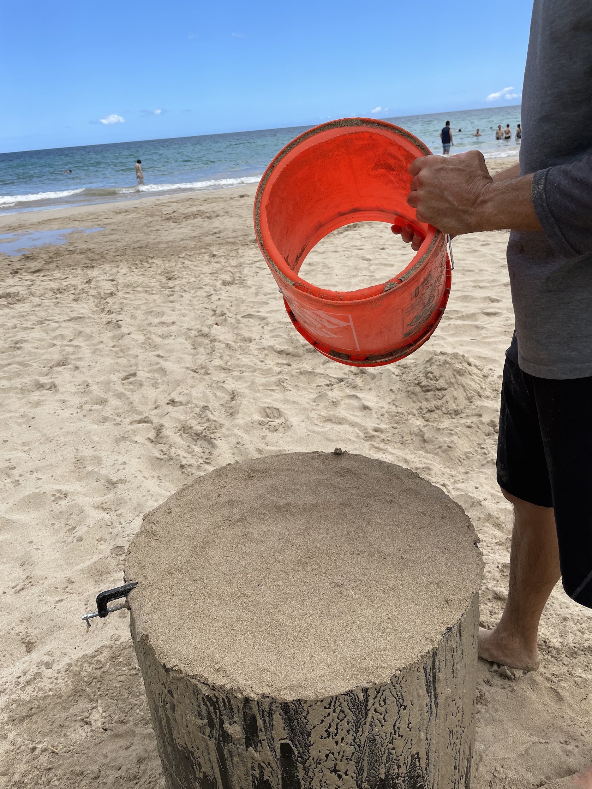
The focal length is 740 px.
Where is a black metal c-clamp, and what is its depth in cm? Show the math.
Pixel: (107, 600)
Edge pixels: (84, 621), (136, 581)
Span in pixels = sqrt((136 - 84)**2 + (621 - 581)**2) = 66 px
Real span ~ 7.1 cm
Depth = focal length * real span / span in pixels = 740 * 7.1 / 66 = 79.6 cm
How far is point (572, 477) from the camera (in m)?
0.80
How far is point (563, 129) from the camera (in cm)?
74.9
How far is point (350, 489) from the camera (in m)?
0.94
